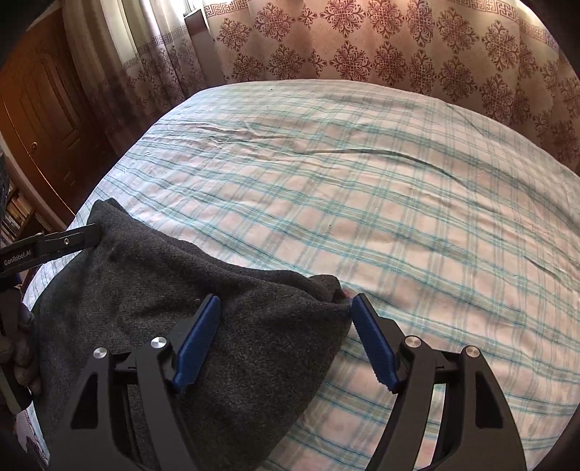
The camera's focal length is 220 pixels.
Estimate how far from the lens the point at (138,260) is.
Approx. 12 centimeters.
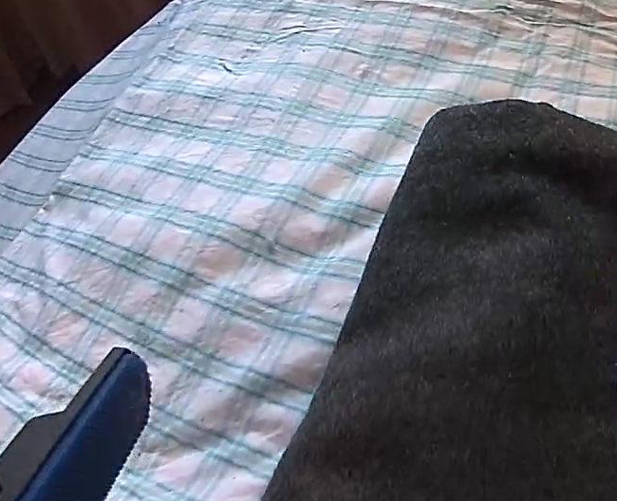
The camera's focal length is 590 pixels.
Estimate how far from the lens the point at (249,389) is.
Approx. 26 centimeters.
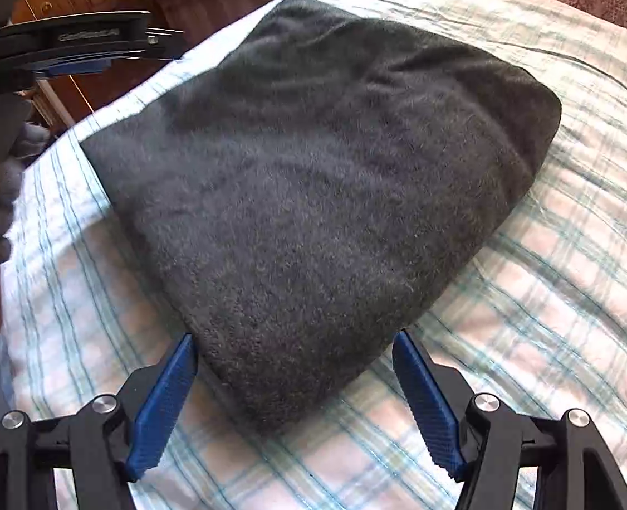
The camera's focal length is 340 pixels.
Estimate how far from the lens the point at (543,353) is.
Approx. 14 centimeters.
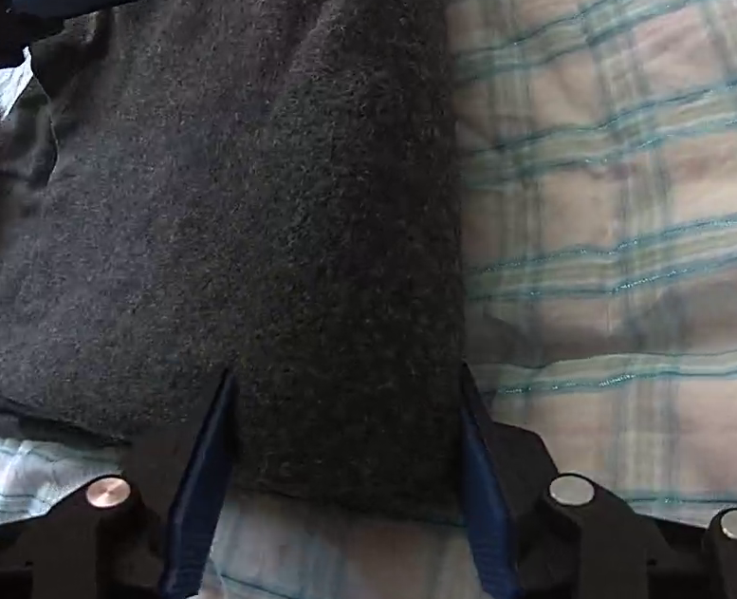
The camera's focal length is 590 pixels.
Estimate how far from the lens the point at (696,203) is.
Approx. 11 centimeters.
